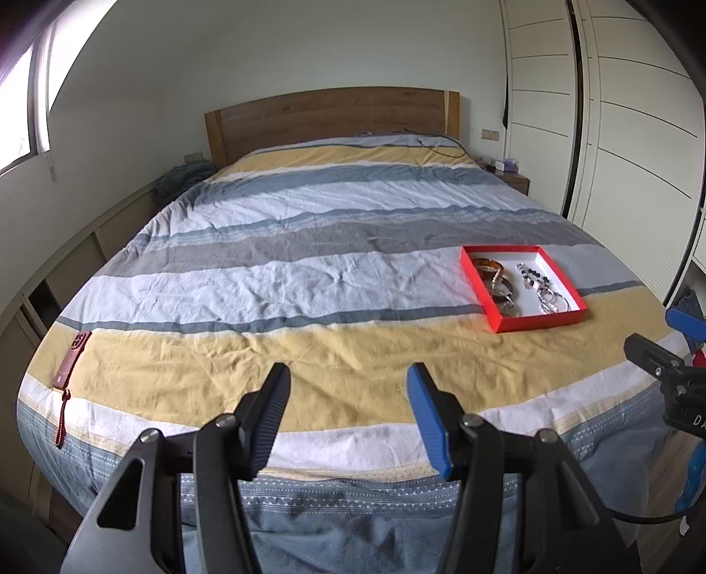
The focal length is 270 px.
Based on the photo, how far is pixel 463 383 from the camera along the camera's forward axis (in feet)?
1.025

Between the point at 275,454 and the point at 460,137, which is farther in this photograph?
the point at 460,137

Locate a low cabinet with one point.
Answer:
(66, 265)

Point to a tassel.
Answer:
(71, 360)

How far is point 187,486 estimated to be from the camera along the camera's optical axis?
198 millimetres

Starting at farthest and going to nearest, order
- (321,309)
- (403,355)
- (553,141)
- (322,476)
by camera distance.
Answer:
(553,141) → (321,309) → (403,355) → (322,476)

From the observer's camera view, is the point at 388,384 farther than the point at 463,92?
No

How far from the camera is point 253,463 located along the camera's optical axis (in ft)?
0.215

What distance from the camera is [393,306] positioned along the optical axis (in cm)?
43.4

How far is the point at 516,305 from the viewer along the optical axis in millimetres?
420

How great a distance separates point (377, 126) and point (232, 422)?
2001 millimetres

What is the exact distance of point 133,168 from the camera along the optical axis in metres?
1.248

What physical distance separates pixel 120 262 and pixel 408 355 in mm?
873

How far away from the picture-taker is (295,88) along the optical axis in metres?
1.453

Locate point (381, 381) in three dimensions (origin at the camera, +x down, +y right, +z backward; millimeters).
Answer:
(103, 40, -321)

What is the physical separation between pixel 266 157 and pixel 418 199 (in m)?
1.041

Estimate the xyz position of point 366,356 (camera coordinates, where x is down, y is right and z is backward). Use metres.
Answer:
(0.079, 0.022, -0.356)

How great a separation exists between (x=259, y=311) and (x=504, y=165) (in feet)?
6.742

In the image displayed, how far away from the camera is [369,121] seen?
1603 millimetres
